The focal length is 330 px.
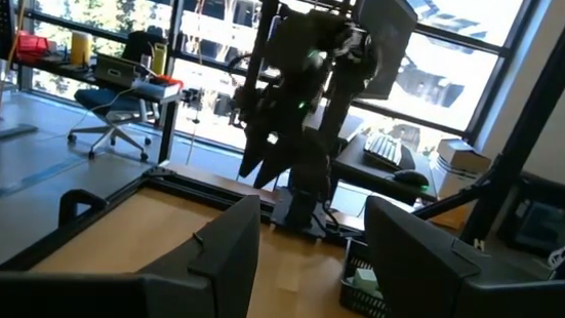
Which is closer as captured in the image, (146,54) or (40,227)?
(40,227)

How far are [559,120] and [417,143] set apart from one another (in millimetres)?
1162

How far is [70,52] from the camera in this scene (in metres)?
2.22

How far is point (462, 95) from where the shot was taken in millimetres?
3269

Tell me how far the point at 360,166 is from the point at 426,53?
2580 millimetres

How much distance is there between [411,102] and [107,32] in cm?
316.9

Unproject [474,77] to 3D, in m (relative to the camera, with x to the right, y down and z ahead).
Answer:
(1.868, -0.795, 3.207)

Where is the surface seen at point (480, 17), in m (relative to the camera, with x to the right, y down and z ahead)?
(1.828, -1.303, 3.027)

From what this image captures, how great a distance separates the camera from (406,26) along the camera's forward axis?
1.26 metres

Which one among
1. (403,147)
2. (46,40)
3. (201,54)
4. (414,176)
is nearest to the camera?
(414,176)

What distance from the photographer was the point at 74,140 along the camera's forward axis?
2960mm

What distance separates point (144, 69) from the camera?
2.02 metres

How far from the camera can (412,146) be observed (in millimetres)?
3463

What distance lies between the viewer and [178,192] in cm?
76.5

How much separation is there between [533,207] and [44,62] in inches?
157.16

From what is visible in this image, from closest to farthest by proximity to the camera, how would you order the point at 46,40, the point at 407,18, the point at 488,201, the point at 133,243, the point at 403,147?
the point at 133,243 < the point at 488,201 < the point at 407,18 < the point at 403,147 < the point at 46,40

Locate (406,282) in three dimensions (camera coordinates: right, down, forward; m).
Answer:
(0.029, 0.028, 0.076)

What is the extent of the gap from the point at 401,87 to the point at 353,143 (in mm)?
2245

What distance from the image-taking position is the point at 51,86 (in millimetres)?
3524

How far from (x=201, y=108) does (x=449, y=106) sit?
2.52 metres

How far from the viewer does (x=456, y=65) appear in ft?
10.47

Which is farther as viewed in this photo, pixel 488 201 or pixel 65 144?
pixel 65 144

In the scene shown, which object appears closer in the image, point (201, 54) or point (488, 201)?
point (488, 201)
